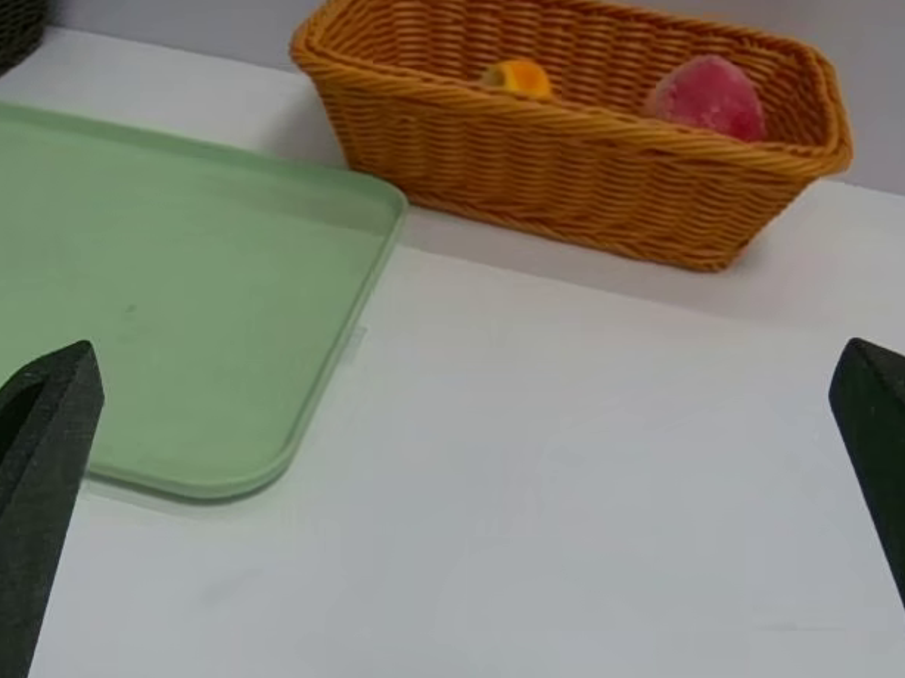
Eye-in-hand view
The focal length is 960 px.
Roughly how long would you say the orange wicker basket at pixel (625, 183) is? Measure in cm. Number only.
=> 26.9
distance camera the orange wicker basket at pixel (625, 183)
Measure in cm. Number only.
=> 49.5
